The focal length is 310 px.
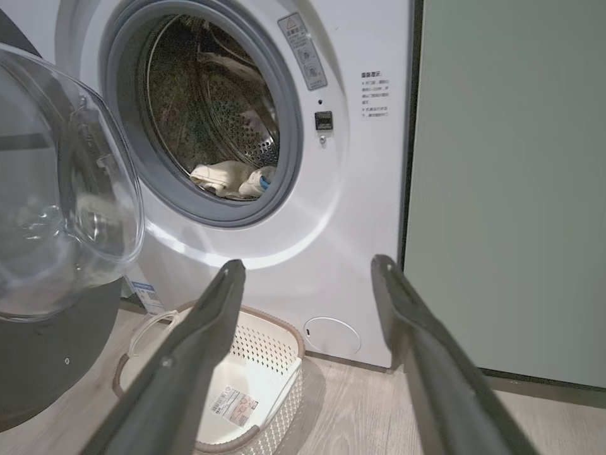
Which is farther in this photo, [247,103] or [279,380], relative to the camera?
[247,103]

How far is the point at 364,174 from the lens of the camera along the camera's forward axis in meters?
0.39

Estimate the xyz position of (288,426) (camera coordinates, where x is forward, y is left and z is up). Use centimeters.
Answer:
(50.5, 2.4, -32.9)

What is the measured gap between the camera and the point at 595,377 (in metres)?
0.45

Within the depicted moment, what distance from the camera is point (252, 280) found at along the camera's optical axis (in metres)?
0.57

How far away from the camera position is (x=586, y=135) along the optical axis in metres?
0.29

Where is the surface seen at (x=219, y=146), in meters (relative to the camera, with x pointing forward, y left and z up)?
(0.742, 0.199, 0.192)

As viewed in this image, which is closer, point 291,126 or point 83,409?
point 291,126

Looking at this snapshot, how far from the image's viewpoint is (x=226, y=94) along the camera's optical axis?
707mm

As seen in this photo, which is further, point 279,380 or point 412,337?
point 279,380

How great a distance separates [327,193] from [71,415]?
692mm

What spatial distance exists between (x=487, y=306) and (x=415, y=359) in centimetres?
44.6

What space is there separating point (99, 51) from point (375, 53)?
0.40 metres

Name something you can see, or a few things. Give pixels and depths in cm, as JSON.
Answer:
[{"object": "basket", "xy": [247, 380], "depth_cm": 61.7}]

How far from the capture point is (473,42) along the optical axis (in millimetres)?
283

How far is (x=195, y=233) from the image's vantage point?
0.58 meters

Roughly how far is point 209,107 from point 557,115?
65.7 centimetres

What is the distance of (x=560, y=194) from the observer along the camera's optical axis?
1.081ft
